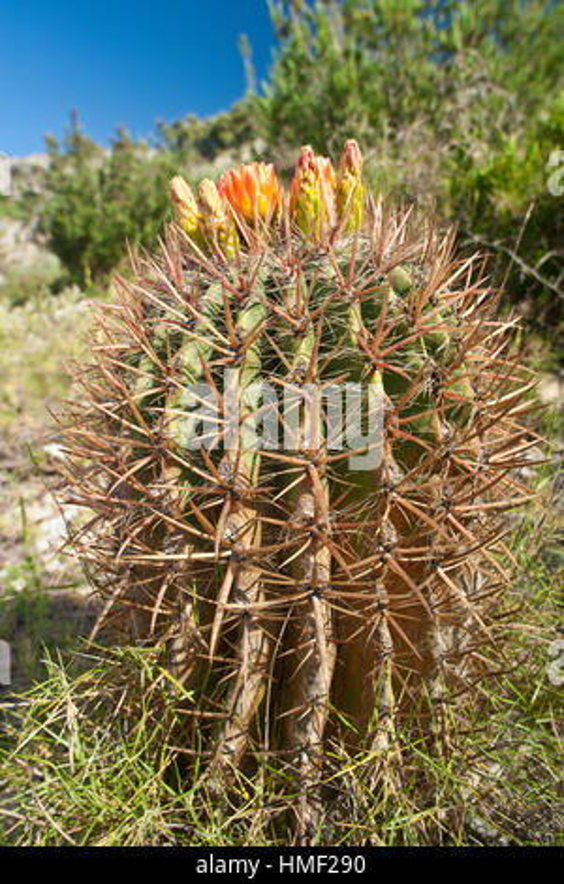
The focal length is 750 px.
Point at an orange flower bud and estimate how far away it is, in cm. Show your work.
Pixel: (313, 192)
Opposite edges: (309, 147), (318, 236)
Apparent size = √((318 − 309)² + (236 − 147)²) = 89 px
Actual size ≈ 4.5 cm
Depth = focal length × actual size / apparent size = 750 × 4.5 / 89 = 37.9 cm
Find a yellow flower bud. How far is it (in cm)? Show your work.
Pixel: (350, 187)
Opposite edges: (350, 140), (350, 230)
Apparent size = 230 − 140 = 90 px
Actual size ≈ 4.6 cm
Depth = focal length × actual size / apparent size = 750 × 4.6 / 90 = 38.3 cm
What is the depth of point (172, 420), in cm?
34.1
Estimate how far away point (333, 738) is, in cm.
34.9
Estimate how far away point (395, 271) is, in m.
0.349
